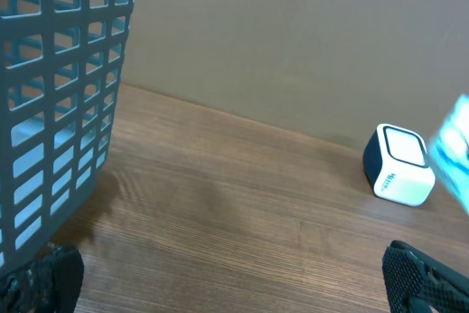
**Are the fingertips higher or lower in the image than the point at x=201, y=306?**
The fingertips are higher in the image.

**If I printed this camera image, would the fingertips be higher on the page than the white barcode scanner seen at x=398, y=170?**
No.

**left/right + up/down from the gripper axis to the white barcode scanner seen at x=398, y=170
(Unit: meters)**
Move the gripper 0.254 meters right and 0.151 meters down.

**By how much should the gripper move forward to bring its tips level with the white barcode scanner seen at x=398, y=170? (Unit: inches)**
Approx. 13.0 inches.

